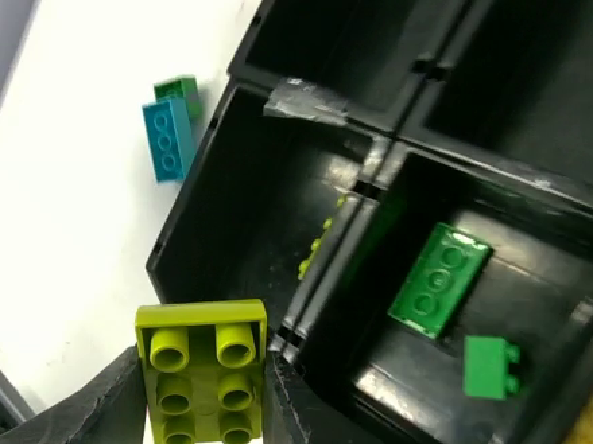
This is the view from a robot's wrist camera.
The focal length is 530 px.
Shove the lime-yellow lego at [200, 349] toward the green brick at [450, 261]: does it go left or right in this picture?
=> Right
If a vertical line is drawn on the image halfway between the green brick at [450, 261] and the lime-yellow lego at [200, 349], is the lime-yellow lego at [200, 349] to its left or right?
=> Left
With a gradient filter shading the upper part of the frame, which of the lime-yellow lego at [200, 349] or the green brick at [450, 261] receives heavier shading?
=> The green brick
